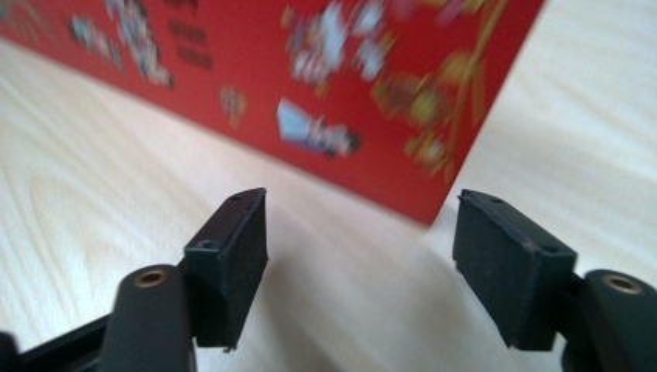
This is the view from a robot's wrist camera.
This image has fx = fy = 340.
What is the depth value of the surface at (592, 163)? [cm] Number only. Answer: 13.2
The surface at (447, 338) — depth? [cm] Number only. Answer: 9.9
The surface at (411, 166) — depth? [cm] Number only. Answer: 10.1
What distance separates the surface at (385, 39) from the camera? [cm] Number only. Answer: 7.8
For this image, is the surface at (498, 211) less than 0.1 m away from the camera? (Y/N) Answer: Y
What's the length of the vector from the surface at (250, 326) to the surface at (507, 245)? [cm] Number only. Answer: 7.5
